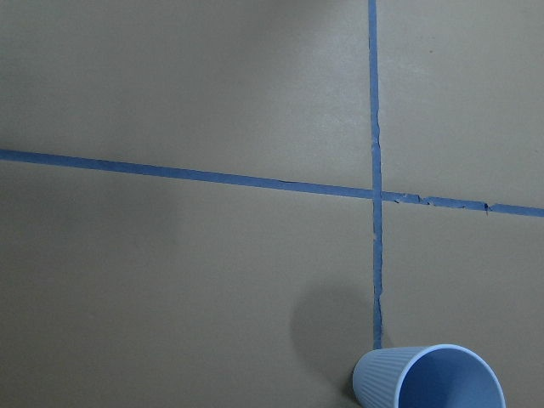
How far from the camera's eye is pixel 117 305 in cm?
34.2

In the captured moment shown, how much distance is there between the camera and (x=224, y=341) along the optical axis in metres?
0.351

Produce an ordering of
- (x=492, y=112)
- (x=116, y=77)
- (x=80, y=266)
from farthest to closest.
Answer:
(x=492, y=112)
(x=116, y=77)
(x=80, y=266)

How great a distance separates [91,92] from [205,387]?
0.966 ft

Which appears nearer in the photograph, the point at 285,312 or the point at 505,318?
the point at 285,312

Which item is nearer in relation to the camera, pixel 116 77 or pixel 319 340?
pixel 319 340

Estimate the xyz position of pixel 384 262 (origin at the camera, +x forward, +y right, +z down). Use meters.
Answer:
(0.395, 0.112, 0.056)

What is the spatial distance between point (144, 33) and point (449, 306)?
417 mm

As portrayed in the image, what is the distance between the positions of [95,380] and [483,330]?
14.37 inches

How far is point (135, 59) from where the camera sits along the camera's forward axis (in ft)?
1.311

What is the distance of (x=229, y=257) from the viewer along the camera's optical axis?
369mm

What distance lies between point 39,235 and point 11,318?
7.1 centimetres

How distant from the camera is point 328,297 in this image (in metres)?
0.377

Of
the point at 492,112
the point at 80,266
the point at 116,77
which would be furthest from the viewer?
the point at 492,112

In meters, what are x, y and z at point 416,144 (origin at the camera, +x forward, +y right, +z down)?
(0.434, 0.159, -0.067)

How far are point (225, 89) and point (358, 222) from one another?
0.193 m

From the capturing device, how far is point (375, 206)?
408 mm

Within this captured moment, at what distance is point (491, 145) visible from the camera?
45.2cm

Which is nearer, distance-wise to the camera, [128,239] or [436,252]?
[128,239]

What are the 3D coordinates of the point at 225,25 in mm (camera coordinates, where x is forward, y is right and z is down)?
(427, -51, -196)

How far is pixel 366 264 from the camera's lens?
1.284 feet

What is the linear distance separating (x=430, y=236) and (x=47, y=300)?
1.200 ft

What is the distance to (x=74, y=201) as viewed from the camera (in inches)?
14.01
